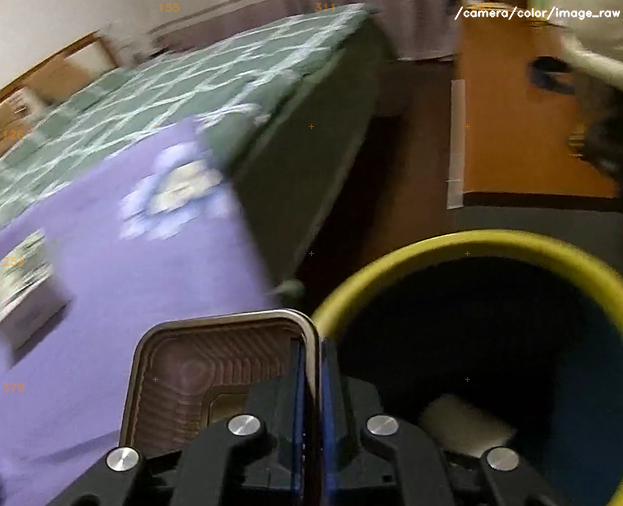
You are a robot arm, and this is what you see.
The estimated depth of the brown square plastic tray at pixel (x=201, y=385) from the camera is 13.1 centimetres.
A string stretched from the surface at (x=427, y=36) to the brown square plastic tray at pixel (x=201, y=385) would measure 280.5 centimetres.
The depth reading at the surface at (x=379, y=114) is 209.2 centimetres.
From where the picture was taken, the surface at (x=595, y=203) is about 41.4 centimetres away.
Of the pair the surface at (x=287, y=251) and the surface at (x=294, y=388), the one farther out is the surface at (x=287, y=251).
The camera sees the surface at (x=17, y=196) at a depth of 116.7 centimetres.
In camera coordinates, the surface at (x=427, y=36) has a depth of 229.8 centimetres.
